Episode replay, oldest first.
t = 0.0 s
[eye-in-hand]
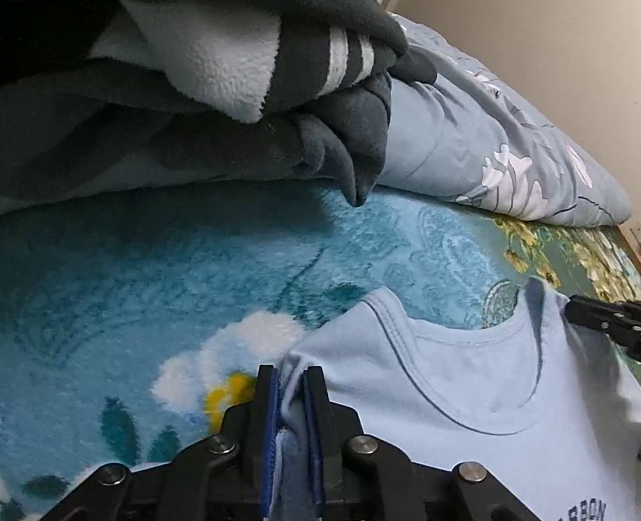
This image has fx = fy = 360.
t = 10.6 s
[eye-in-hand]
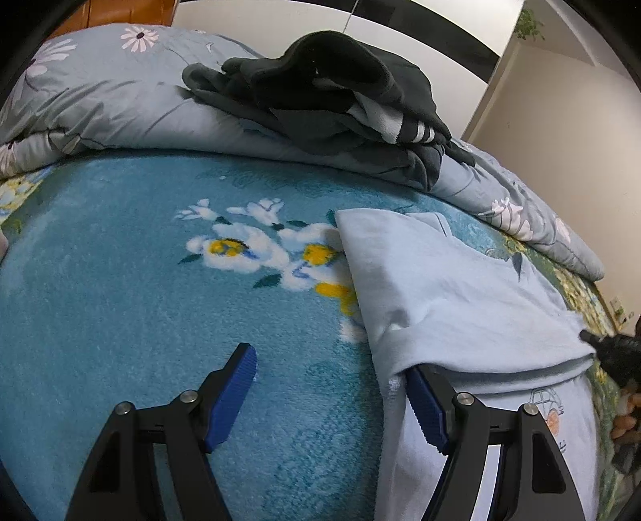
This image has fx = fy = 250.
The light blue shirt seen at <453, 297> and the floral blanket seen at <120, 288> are 8.3 inches apart.
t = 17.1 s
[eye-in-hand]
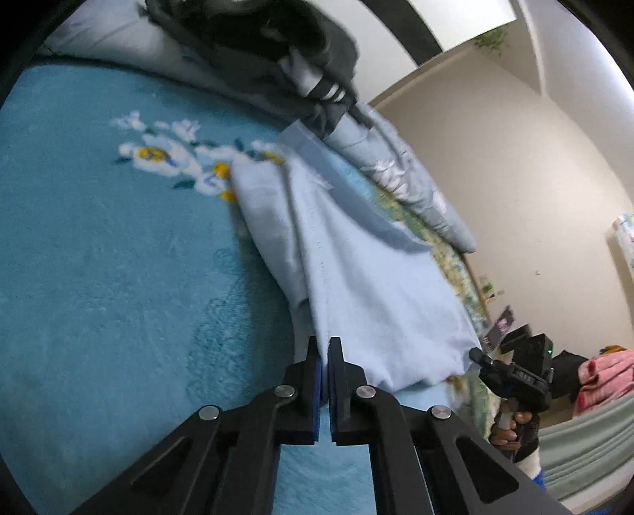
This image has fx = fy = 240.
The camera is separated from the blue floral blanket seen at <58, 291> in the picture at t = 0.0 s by 4.2 inches.
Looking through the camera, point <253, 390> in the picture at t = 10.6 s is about 4.1 inches away.
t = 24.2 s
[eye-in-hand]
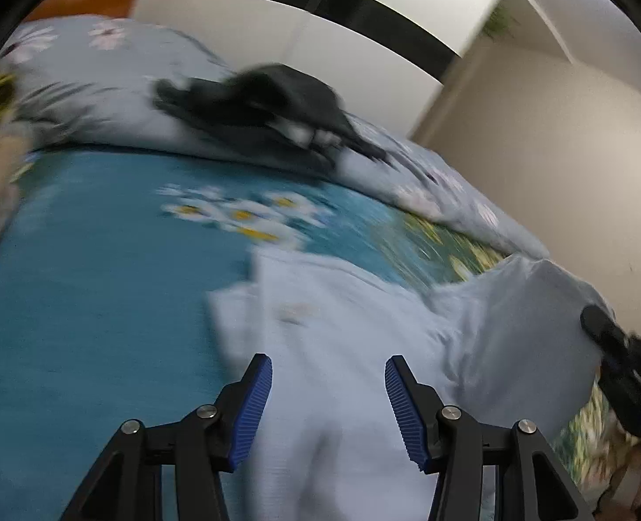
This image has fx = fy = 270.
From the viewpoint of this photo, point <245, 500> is 4.1 inches away.
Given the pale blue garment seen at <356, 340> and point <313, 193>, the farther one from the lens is point <313, 193>.
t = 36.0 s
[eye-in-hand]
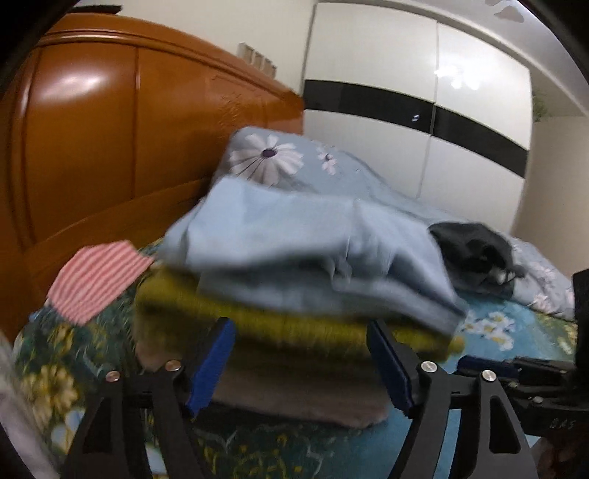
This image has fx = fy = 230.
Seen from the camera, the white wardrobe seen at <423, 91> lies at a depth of 47.5 inches.
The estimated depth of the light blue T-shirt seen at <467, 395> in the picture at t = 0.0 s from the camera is 6.4 inches.
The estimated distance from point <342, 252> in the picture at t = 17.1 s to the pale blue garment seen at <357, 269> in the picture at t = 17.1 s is 0.8 inches.
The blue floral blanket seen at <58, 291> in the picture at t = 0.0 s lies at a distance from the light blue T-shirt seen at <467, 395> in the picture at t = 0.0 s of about 7.6 inches.
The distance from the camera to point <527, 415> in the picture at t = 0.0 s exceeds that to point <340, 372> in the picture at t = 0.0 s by 1.6 inches.
